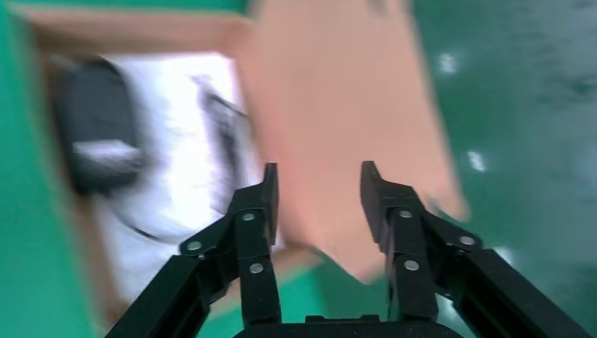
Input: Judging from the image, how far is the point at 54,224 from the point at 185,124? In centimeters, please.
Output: ~13.9 centimeters
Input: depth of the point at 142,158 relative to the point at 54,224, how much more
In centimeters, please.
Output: ~4.4 centimeters
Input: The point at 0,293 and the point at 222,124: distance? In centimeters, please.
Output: ~22.5 centimeters
